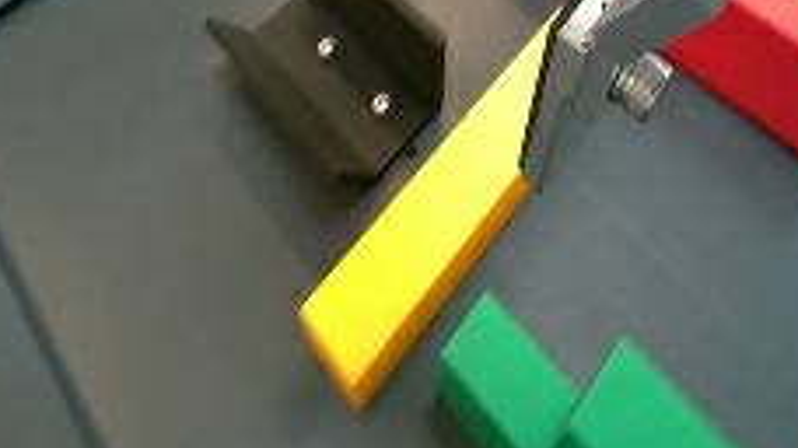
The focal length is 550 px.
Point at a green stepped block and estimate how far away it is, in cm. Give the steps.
Location: (498, 383)
Edges: (474, 434), (556, 368)
Size in the image = sqrt((556 - 474)^2 + (434 - 368)^2) = 105 px
True size ≈ 4.5 cm
Depth = focal length * true size / size in the image = 550 * 4.5 / 105 = 23.6 cm
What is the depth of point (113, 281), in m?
0.299
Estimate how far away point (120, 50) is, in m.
0.372
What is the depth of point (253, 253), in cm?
30.4
